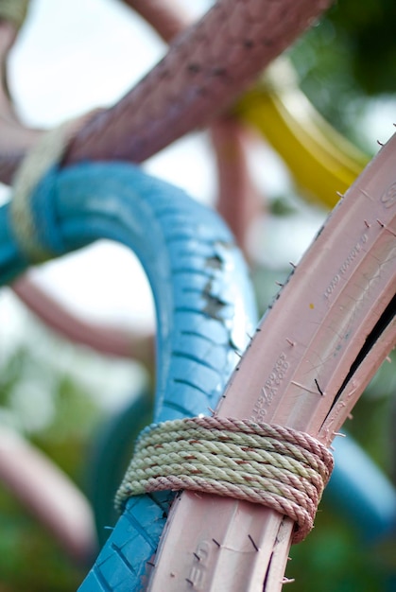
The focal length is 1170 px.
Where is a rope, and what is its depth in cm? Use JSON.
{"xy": [232, 464], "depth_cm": 56.0}
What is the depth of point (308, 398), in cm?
57.9
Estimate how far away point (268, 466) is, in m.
0.558
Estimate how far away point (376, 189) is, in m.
0.603
